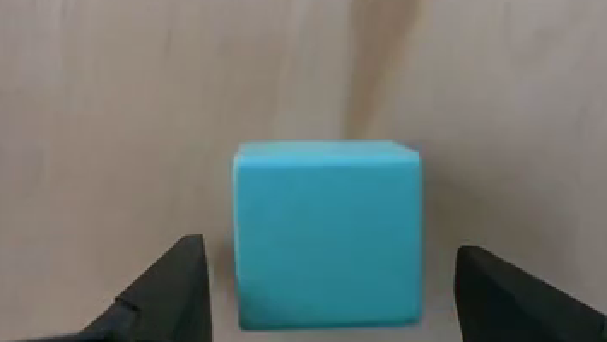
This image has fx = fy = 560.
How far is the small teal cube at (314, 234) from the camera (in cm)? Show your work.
Real size ≈ 3.0 cm
Edges: (235, 236), (422, 233)
Size in the image = sqrt((422 - 235)^2 + (236 - 233)^2) = 187 px
Distance from the camera = focal length * real size / size in the image = 560 * 3.0 / 187 = 9.0 cm
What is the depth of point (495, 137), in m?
0.12
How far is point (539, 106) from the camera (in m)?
0.12
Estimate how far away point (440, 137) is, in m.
0.12
